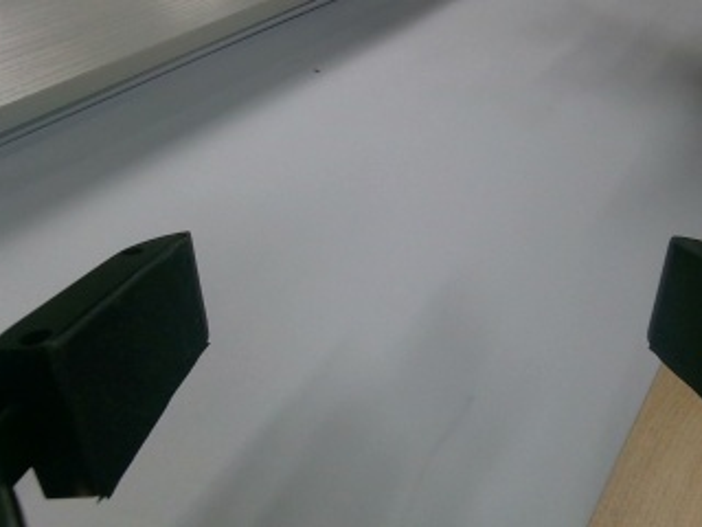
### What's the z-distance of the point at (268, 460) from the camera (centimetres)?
~13.1 centimetres

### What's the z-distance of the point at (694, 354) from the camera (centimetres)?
~7.9 centimetres

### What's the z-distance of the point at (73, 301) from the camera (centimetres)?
~7.0 centimetres

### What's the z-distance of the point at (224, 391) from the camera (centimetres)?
~14.2 centimetres

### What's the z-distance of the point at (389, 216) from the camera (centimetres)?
~18.7 centimetres

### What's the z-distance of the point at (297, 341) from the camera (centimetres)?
~15.3 centimetres

